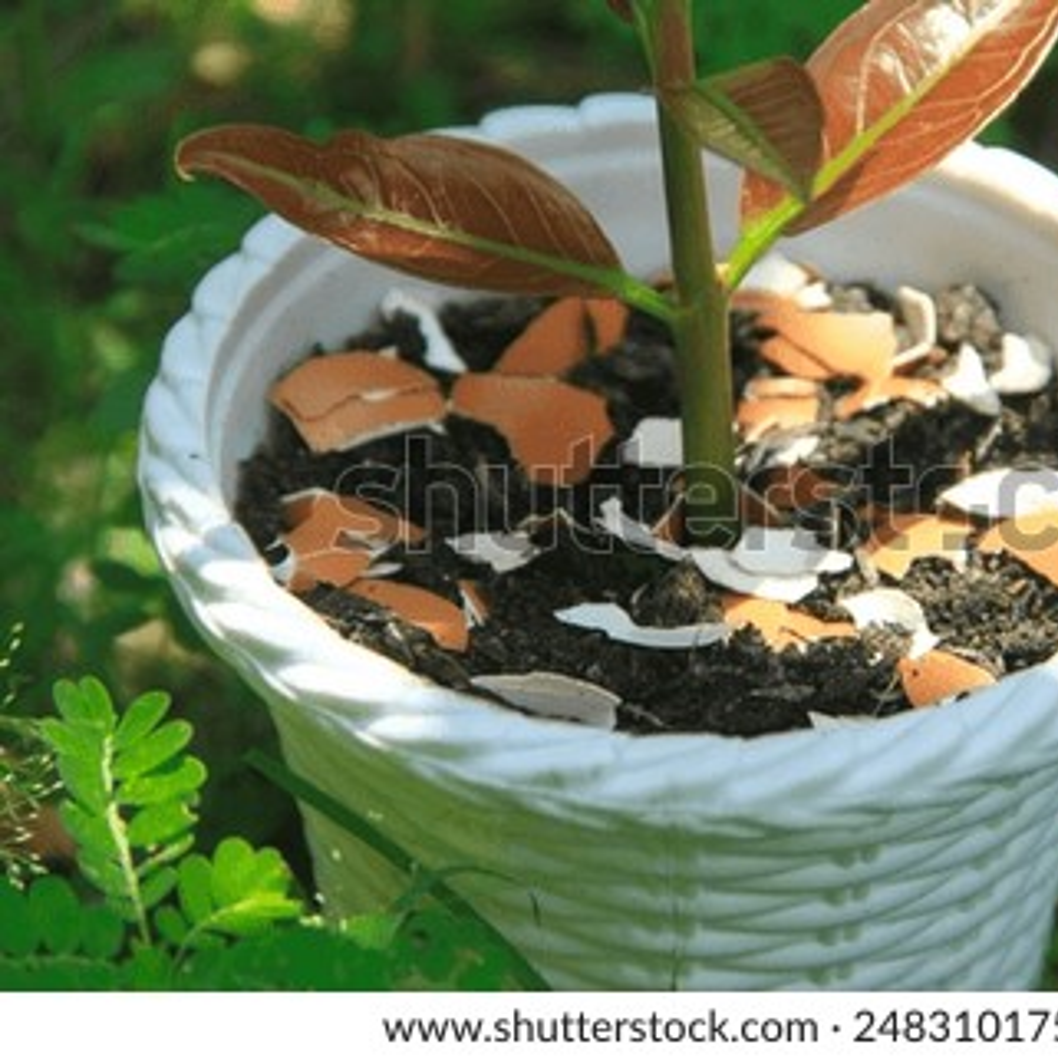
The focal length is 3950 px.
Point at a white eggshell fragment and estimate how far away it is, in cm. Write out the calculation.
Location: (637, 631)
Edge pixels: (558, 614), (720, 641)
Apparent span = sqrt((720 - 558)^2 + (641 - 614)^2) = 164 px
Physical span: about 2.8 cm
Distance from the camera = focal length * physical span / apparent span = 3950 * 2.8 / 164 = 67.4 cm
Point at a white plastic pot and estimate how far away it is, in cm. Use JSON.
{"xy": [726, 809], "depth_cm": 62.7}
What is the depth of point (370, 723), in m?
0.641
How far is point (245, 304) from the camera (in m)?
0.717
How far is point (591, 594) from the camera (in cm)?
70.1
